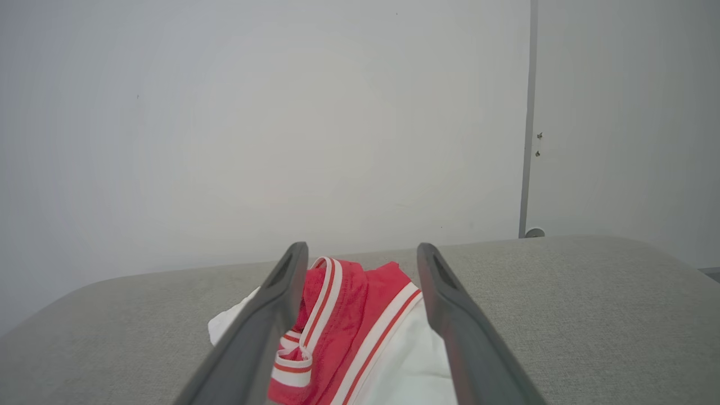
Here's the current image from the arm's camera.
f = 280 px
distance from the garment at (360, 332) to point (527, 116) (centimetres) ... 48.4
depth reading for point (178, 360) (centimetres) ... 30.8
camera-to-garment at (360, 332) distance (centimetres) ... 23.1
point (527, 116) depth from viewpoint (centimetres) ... 49.6
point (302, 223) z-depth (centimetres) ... 61.6
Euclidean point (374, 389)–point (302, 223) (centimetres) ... 43.8
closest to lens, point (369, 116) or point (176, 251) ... point (369, 116)
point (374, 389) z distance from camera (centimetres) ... 21.0
